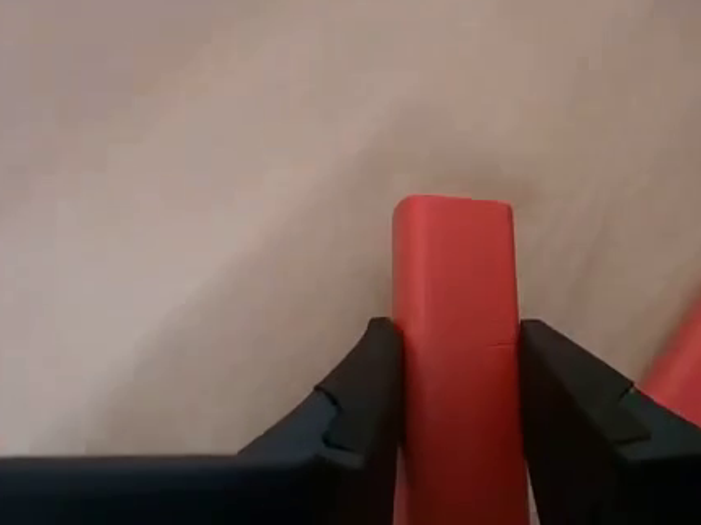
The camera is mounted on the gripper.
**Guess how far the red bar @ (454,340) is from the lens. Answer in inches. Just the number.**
3.6

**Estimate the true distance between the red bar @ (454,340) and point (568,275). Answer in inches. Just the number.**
2.8

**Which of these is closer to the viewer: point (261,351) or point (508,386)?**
point (508,386)

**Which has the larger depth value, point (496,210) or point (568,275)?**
point (568,275)

